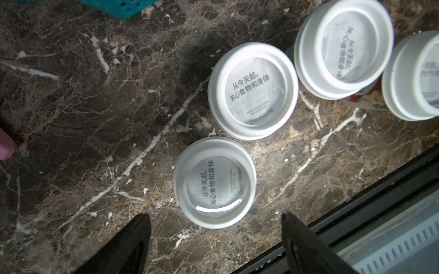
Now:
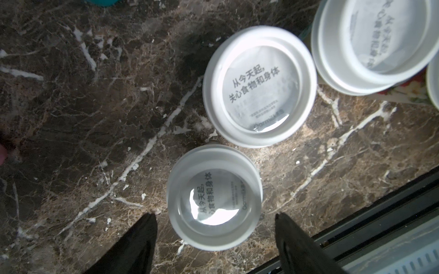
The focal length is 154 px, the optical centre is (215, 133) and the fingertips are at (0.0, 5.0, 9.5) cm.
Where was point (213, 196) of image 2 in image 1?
[214, 181]
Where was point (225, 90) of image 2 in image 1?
[226, 91]
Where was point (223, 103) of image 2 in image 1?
[225, 101]
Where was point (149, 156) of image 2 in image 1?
[152, 152]
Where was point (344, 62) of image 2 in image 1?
[318, 72]
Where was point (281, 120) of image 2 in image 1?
[271, 116]
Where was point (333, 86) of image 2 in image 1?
[312, 92]
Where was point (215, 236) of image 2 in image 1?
[216, 217]
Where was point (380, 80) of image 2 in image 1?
[347, 87]
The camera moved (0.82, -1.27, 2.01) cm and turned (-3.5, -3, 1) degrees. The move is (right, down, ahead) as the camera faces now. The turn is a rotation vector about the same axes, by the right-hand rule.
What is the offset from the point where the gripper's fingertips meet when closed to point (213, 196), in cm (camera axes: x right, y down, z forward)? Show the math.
Match in image 1: (214, 181)
Lens distortion: small
With the camera's turn undone = (214, 181) rotated by (3.5, 3, -1) degrees = (223, 171)
Shift in y = 171 - 196 = -25 px
Pixels from centre = 171 - 133 = 38 px
Depth = (focal length * move down - pixels from centre * move ahead) / shift = (154 * (-1.27) - 38 * 2.01) / (-25) = (-195.58 - 76.38) / (-25) = -271.96 / (-25) = 10.9 cm
Right of the camera ~ -0.1 cm
Down from the camera ~ 4.2 cm
From the fingertips = (right, down, depth) - fingertips = (-0.1, 4.2, 10.9) - (0.0, 5.0, 9.5) = (-0.1, -0.8, 1.4) cm
If I closed now, would that point be between the fingertips? no
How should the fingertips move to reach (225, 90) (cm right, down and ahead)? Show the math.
Match in image 1: (226, 91)
Lens distortion: small
With the camera's turn undone = (226, 91) rotated by (3.5, 3, -1) degrees = (234, 80)
Shift in y = 80 - 90 = -10 px
Pixels from centre = 80 - 133 = -53 px
Depth = (focal length * move down - pixels from centre * move ahead) / shift = (154 * (-1.27) - (-53) * 2.01) / (-10) = (-195.58 - (-106.53)) / (-10) = -89.05 / (-10) = 8.9 cm
Right of the camera ~ 0.5 cm
Down from the camera ~ -2.3 cm
From the fingertips = (right, down, depth) - fingertips = (0.5, -2.3, 8.9) - (0.0, 5.0, 9.5) = (0.5, -7.3, -0.6) cm
If I closed now, would that point be between the fingertips? no
